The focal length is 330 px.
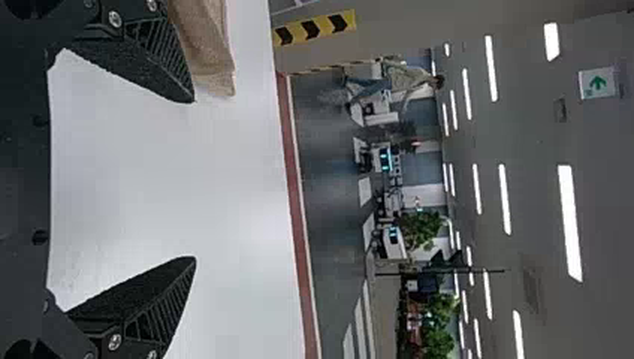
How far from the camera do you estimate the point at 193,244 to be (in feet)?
1.08

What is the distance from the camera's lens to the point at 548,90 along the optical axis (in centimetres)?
379.7

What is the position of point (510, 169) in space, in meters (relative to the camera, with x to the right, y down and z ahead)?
(3.213, -0.142, 5.492)

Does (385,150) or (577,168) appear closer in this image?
(577,168)

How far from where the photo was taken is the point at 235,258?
40.6 centimetres

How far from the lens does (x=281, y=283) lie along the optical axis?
533 mm

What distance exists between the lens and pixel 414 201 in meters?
8.57

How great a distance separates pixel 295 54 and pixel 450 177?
6.68 meters

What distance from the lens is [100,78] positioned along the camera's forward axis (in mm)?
246

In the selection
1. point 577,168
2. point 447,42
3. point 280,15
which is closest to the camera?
point 280,15

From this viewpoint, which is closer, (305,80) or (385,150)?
(305,80)

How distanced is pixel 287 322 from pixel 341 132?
5.17m

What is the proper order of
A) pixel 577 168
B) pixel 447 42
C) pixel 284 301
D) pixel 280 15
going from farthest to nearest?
pixel 577 168 > pixel 447 42 > pixel 280 15 > pixel 284 301

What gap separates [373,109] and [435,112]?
5.337 feet

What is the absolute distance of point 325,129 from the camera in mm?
4419

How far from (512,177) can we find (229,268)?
6.09m

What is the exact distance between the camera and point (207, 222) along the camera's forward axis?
357 mm

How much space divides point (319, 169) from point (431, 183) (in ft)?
17.91

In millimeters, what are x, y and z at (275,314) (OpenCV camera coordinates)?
(-71, 212, 501)

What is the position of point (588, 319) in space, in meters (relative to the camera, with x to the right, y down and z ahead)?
(2.827, 1.499, 3.415)

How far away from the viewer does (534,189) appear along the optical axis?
454.6 cm

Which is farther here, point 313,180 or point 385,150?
point 385,150

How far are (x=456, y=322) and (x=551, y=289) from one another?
17.848 ft
